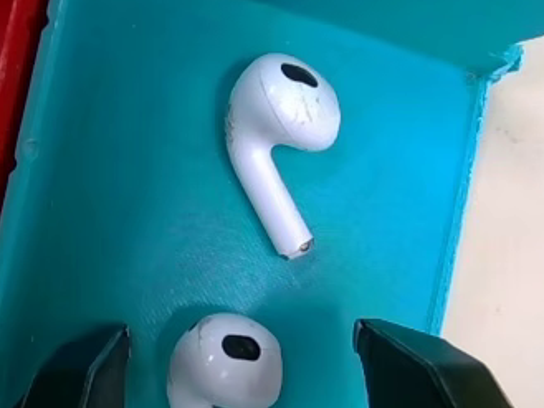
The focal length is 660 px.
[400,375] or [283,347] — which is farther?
[283,347]

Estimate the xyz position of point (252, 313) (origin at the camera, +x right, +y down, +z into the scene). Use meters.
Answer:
(-0.003, 0.018, 0.109)

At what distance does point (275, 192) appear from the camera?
0.105 metres

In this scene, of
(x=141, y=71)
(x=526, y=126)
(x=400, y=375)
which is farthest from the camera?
(x=526, y=126)

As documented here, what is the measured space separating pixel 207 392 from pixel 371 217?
4.2 cm

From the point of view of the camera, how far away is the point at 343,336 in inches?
4.47

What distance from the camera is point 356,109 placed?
0.381ft

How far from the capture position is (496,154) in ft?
0.423

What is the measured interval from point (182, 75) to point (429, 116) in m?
0.044

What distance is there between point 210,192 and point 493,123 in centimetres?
5.7

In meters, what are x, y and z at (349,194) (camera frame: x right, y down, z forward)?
(0.013, -0.002, 0.115)

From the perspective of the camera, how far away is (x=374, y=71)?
0.118 m

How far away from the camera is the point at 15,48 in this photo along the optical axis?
0.073m

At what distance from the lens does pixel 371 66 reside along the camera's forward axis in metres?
0.118

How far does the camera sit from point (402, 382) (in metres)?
0.082

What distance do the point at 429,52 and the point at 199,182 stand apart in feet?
0.155

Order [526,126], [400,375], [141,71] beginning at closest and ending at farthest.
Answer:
[400,375]
[141,71]
[526,126]

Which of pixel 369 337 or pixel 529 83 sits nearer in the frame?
pixel 369 337

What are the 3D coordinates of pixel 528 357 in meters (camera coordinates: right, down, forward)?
(0.050, 0.030, 0.131)

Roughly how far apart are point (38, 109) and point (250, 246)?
0.151ft

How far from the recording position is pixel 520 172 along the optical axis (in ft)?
0.428

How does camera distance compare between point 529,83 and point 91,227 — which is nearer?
point 91,227

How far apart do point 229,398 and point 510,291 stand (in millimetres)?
63
